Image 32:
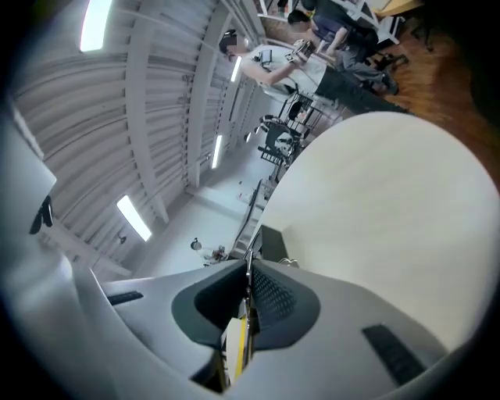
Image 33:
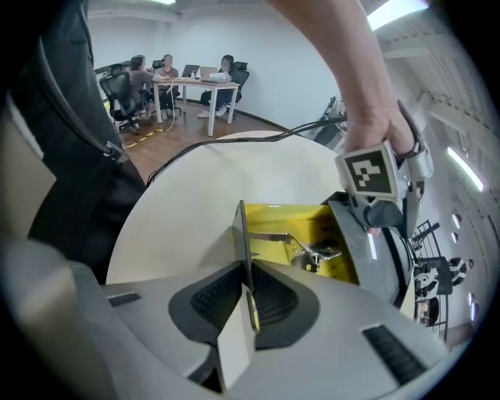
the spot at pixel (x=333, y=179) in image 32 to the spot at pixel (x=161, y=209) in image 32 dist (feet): 10
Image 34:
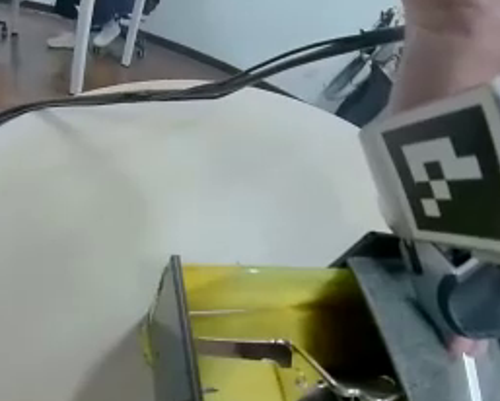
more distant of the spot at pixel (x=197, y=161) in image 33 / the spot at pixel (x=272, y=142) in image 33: spot at pixel (x=272, y=142) in image 33
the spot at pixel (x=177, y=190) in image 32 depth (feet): 10
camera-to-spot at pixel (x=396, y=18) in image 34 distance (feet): 8
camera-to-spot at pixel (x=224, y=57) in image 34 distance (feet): 9
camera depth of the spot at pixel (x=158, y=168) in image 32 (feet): 6
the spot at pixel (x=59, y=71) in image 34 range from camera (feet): 6
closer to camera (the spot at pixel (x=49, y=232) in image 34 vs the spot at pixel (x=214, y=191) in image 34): spot at pixel (x=49, y=232) in image 34
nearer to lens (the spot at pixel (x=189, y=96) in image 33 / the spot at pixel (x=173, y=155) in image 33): spot at pixel (x=173, y=155) in image 33
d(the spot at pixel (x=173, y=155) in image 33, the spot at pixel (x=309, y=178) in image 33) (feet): 5
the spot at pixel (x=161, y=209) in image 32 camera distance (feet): 8
